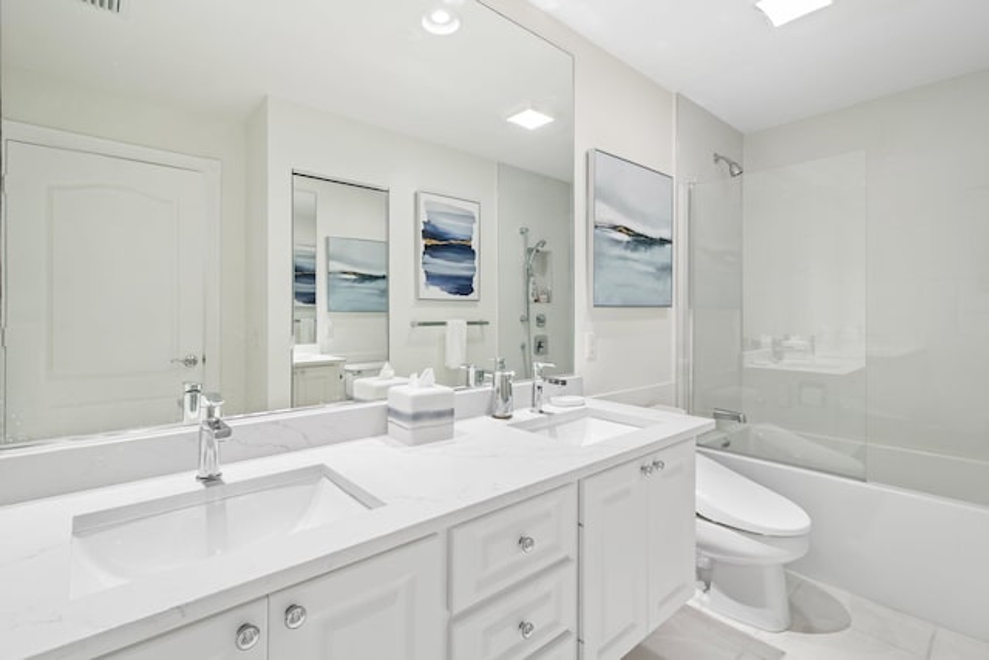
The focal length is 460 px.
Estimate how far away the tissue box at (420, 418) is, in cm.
124.7
